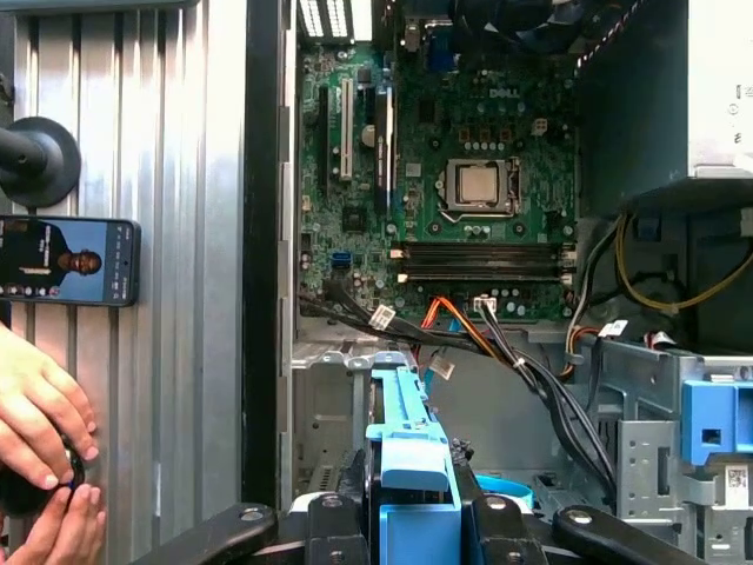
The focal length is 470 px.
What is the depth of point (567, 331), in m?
0.42
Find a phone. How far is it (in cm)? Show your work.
Location: (79, 261)
Edges: (67, 302), (70, 217)
Size in pixels = √((70 - 67)² + (302 - 217)²) = 85 px
Real size ≈ 7.7 cm
Distance = focal length · real size / size in pixels = 470 · 7.7 / 85 = 42.6 cm
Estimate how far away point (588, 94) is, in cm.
40.7
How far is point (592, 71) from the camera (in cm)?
39.8
